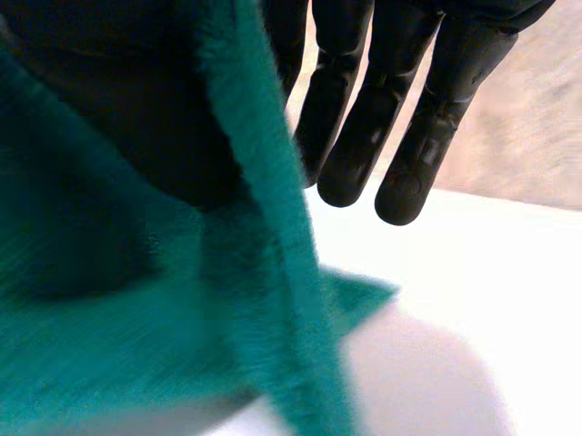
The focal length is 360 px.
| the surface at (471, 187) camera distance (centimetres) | 51.9 |
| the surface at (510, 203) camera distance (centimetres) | 49.1 |
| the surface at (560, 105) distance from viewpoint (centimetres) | 44.5 |
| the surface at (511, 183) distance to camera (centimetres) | 48.9 |
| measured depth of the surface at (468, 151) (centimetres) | 51.5 |
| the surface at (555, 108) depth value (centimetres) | 44.8 |
